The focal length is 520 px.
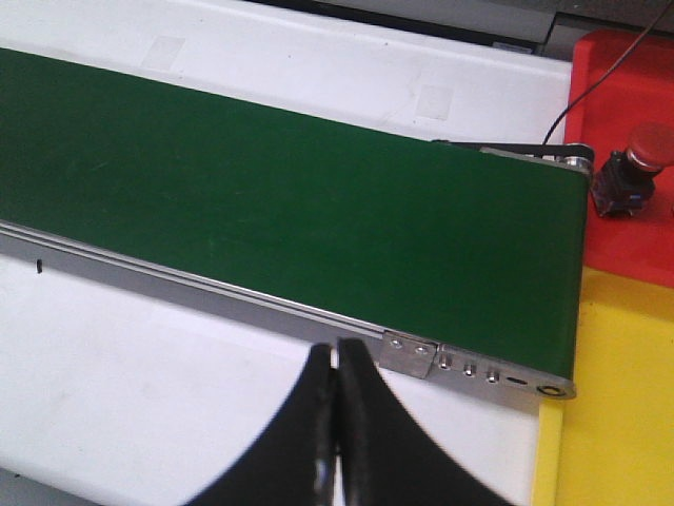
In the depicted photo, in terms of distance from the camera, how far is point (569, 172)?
365mm

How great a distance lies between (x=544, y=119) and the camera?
480 mm

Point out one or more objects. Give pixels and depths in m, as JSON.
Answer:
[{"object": "red tray", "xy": [621, 237], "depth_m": 0.417}, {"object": "red button", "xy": [632, 168], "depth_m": 0.383}, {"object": "yellow tray", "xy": [611, 423], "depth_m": 0.348}]

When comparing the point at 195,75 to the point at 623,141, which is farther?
the point at 195,75

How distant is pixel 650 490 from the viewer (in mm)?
328

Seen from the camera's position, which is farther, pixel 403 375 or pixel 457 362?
pixel 403 375

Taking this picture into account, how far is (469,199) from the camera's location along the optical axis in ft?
1.168

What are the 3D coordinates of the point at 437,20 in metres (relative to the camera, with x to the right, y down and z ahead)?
(0.107, -0.225, 0.534)

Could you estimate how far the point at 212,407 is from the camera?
0.361 m

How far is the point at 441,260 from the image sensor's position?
0.334 meters

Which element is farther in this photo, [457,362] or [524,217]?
[524,217]

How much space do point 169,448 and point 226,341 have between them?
0.080 metres

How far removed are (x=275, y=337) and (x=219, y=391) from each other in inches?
2.11

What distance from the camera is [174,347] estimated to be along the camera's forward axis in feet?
1.253

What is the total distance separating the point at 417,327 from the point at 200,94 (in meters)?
0.246

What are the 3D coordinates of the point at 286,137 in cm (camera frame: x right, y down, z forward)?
(-3.4, -7.6, 38.5)

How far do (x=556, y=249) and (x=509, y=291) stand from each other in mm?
45

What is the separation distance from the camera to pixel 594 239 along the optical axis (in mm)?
416
